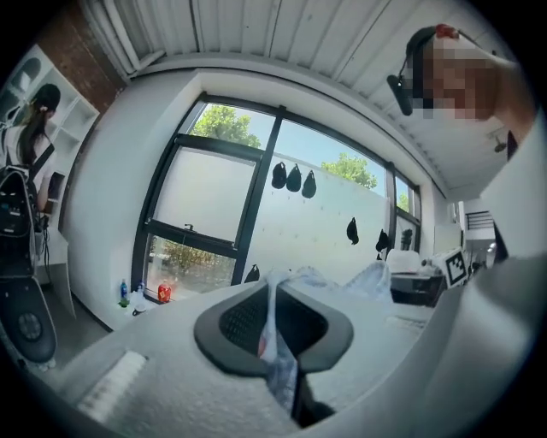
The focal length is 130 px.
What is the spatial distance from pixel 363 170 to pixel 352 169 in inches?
7.83

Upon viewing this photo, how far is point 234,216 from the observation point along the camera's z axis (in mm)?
1024

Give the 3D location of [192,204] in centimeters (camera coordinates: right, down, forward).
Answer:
(-63.3, -10.5, 97.8)

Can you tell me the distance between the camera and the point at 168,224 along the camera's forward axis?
2.925 feet

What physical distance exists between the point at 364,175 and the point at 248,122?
145.9cm

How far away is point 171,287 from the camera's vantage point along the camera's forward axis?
0.91 m

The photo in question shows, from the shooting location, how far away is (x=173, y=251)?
3.114 feet

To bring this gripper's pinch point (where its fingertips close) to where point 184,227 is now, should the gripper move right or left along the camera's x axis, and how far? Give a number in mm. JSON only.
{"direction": "left", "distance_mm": 700}

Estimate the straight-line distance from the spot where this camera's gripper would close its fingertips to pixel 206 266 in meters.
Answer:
1.08

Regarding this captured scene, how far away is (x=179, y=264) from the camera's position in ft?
3.11

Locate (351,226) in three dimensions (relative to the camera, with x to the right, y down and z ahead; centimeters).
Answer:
(85.7, 9.1, 122.0)

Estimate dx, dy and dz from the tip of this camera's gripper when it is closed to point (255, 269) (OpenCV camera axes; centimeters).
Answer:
(-12.0, 38.0, 91.5)

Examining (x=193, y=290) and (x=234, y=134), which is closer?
(x=193, y=290)

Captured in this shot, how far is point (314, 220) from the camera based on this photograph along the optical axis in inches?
45.87

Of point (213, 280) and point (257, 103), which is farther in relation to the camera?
point (257, 103)

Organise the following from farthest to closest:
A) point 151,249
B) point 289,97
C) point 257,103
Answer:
point 257,103 → point 289,97 → point 151,249

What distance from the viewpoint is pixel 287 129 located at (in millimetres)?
1216

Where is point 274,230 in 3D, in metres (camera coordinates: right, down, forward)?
(0.045, 0.111, 1.098)

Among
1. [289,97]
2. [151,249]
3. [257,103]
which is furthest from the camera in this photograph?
[257,103]

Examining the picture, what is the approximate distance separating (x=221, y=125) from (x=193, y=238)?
1.11m

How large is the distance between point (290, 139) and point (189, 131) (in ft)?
3.39

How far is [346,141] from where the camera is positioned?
130.7 cm

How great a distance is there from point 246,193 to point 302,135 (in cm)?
89.2

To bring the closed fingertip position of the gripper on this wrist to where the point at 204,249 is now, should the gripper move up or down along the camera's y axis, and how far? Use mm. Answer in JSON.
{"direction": "down", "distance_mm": 191}

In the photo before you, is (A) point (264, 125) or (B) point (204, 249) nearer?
(B) point (204, 249)

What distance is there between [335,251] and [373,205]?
77.0 cm

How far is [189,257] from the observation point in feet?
3.17
